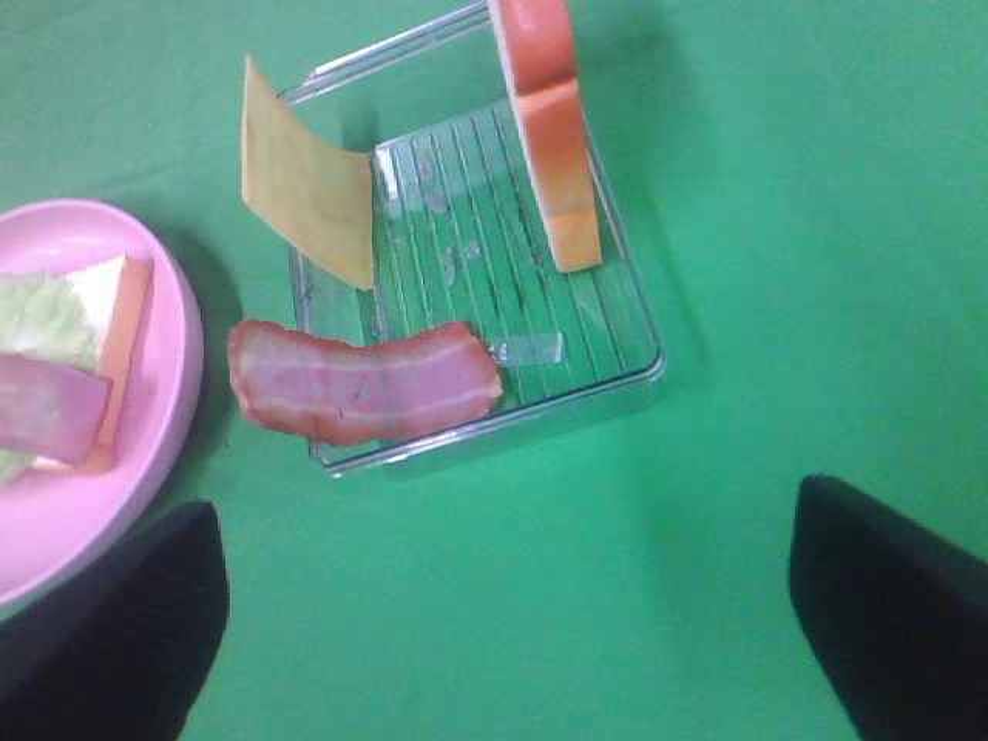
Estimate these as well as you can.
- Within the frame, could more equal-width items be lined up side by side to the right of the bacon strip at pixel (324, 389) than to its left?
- Yes
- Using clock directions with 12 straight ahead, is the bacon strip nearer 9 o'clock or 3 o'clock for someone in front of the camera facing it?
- 3 o'clock
